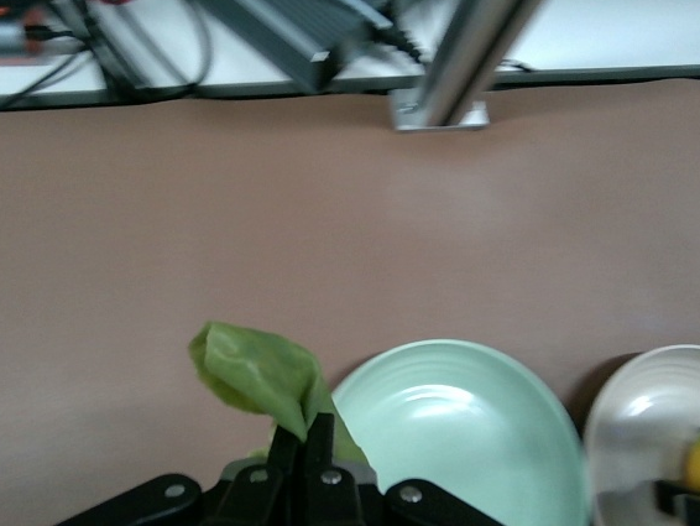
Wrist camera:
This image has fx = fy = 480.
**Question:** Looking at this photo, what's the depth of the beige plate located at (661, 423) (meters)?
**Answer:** 0.378 meters, roughly.

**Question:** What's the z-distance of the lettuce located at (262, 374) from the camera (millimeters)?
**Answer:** Maybe 150 millimeters.

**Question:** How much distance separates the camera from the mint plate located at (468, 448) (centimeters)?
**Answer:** The mint plate located at (468, 448) sits about 34.5 centimeters away.

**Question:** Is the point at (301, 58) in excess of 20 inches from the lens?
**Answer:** No.

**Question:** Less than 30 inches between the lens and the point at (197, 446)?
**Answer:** Yes.

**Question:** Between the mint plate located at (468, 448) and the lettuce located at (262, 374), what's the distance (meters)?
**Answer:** Around 0.246 meters, point to point.

